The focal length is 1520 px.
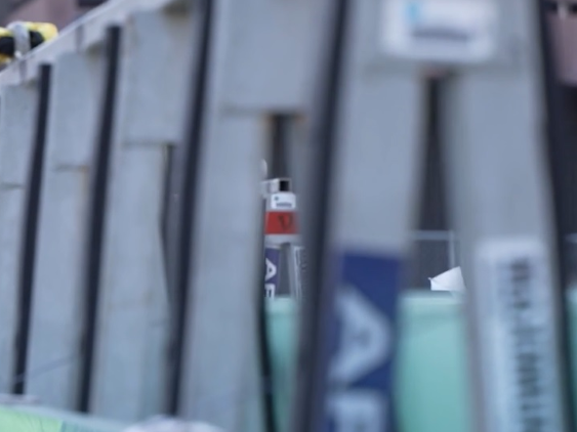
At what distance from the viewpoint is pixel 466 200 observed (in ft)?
4.50

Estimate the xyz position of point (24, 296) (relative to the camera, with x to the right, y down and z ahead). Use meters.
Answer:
(-0.40, 0.12, 2.30)

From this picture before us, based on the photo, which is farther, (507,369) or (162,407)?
(162,407)

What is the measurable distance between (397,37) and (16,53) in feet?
4.80

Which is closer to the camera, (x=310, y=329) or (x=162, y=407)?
(x=310, y=329)

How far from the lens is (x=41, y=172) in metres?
2.26

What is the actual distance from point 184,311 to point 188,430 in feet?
0.49

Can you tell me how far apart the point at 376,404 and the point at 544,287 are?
18cm

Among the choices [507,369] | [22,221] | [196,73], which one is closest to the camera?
[507,369]

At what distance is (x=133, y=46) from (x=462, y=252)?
62 cm

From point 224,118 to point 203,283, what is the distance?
174mm

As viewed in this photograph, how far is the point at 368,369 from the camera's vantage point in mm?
1397

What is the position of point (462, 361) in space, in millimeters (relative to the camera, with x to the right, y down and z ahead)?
(169, 143, 1524)

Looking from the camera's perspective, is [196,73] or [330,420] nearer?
[330,420]

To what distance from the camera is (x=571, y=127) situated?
23.3 metres

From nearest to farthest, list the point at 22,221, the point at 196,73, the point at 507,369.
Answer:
1. the point at 507,369
2. the point at 196,73
3. the point at 22,221

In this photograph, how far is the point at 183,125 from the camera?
1.65 metres

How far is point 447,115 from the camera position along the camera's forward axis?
54.4 inches

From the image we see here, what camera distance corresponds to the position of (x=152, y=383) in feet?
6.16

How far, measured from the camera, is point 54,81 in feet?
7.21

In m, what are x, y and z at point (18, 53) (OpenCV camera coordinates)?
(-0.47, -0.28, 2.64)

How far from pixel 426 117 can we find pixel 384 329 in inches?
8.9

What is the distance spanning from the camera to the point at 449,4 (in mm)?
1323
